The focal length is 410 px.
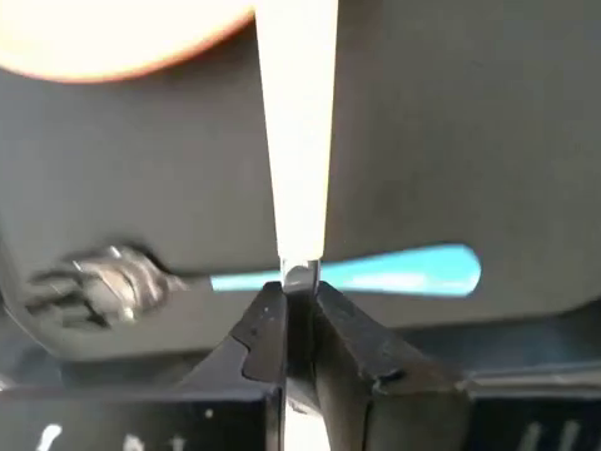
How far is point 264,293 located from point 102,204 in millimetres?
139

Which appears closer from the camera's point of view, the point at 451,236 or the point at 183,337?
the point at 451,236

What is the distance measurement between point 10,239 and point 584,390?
253 millimetres

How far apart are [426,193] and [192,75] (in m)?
0.110

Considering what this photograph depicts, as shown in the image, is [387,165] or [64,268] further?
[64,268]

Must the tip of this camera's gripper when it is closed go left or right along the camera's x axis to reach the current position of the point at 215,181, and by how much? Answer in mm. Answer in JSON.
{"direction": "left", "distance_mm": 39}

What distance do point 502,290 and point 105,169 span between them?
0.183m

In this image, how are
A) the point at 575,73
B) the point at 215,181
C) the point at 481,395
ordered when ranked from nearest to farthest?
the point at 481,395
the point at 575,73
the point at 215,181

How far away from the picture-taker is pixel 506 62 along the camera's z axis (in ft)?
0.489

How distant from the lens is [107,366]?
0.208 meters

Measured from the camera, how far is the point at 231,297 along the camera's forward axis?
189mm

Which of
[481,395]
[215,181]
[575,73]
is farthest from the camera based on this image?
[215,181]

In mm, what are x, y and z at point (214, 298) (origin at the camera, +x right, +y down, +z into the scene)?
(-41, 35, 191)

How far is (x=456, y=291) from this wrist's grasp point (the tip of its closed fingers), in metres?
0.085

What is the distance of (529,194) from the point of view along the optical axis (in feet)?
0.514

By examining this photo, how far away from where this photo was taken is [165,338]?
7.92 inches

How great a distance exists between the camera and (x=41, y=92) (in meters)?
0.188

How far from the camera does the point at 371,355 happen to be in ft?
0.216

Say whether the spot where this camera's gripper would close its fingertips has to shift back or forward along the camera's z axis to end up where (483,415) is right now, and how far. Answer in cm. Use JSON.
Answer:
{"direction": "back", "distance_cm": 7.3}

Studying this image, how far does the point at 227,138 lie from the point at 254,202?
0.099 ft

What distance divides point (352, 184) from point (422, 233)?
3.4cm

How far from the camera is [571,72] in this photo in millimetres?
146

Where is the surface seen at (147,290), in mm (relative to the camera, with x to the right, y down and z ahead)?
(-76, 32, 195)

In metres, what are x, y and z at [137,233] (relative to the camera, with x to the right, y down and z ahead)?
(-0.081, 0.004, 0.193)

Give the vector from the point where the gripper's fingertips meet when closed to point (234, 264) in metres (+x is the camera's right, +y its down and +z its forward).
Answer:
(-0.031, -0.002, 0.076)

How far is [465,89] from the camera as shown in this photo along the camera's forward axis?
15.3 cm

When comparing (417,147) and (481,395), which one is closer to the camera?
(481,395)
